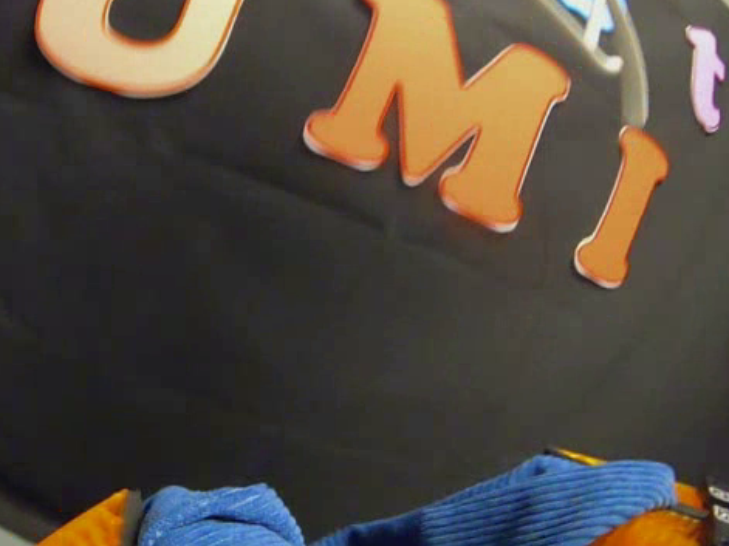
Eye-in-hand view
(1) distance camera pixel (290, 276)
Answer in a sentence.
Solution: I'd estimate 67.6cm.
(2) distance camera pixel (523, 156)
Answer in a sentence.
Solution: It's roughly 67.6cm from the lens.
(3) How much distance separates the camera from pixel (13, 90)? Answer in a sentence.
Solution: It's 50.6cm away.
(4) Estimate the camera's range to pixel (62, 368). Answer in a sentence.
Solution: The depth is 65.8cm.
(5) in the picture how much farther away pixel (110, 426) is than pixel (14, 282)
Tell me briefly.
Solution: 10.5cm farther.
